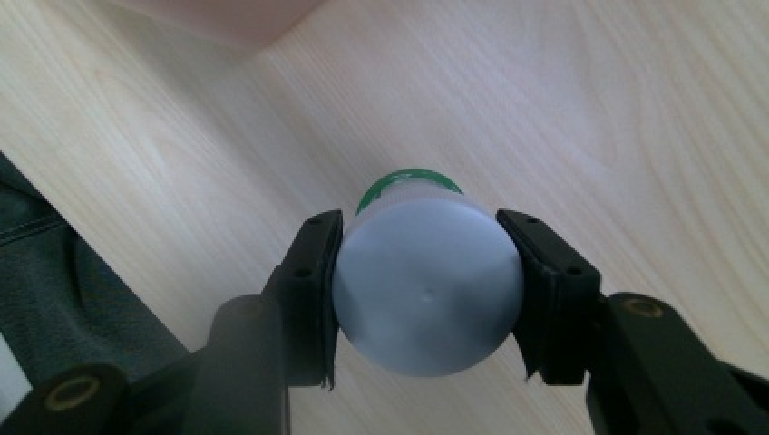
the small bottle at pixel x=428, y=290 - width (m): 0.04
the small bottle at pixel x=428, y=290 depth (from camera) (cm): 8
